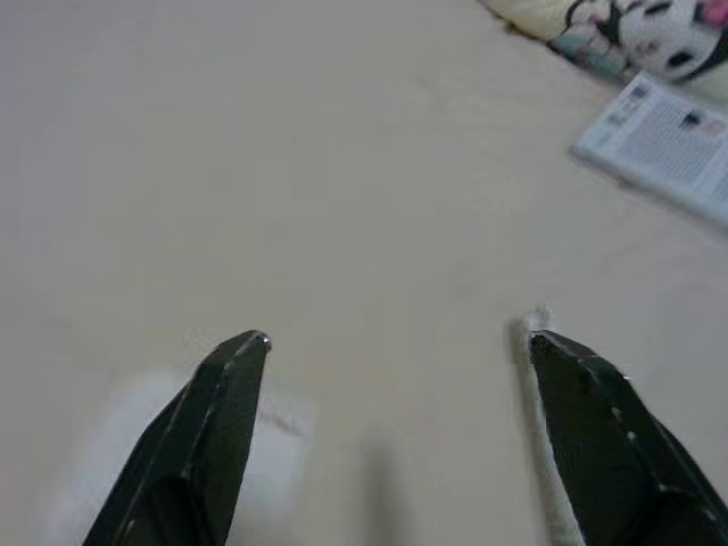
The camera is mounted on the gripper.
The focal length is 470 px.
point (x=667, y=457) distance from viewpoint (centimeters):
6.8
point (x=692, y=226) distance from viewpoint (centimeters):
38.6
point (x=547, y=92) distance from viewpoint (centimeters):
51.4
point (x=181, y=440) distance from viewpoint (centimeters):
7.0
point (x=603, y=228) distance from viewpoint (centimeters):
37.1
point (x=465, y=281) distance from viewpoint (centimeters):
30.5
